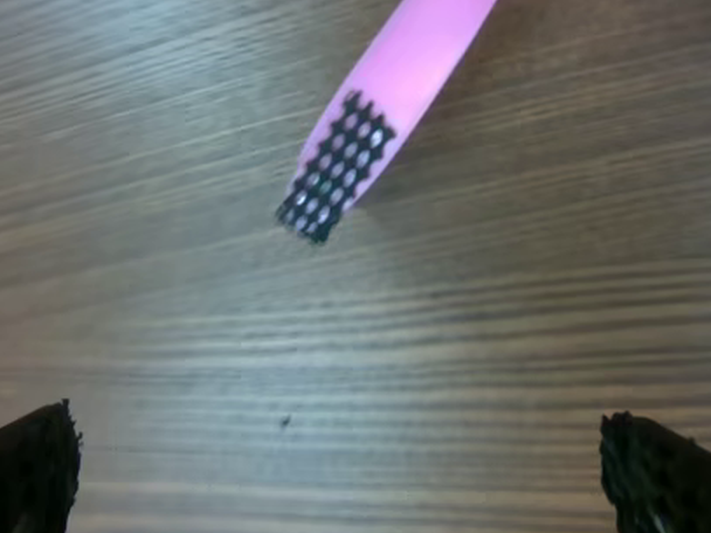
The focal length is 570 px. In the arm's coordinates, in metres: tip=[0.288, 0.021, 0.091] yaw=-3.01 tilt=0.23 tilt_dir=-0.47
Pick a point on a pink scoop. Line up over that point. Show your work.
Pink scoop: pixel (393, 83)
Where the gripper would land: (409, 242)
Error right in the image ≈ -0.004 m
Error up in the image ≈ 0.054 m
Image right, in the arm's axes = (cos(yaw), sin(yaw)) = (cos(-3.01), sin(-3.01)) = (-0.991, -0.131)
Image up, in the arm's axes = (-sin(yaw), cos(yaw)) = (0.131, -0.991)
Move = error right × image right + error up × image up = -0.004 × (-0.991, -0.131) + 0.054 × (0.131, -0.991) = (0.011, -0.053) m
New position = tip + move = (0.288, 0.021) + (0.011, -0.053) = (0.299, -0.032) m
Distance to move = √(0.011² + (-0.053)²) = 0.054 m
Lined up before the move (within 0.02 m)? 0.054 ≥ 0.02, so no
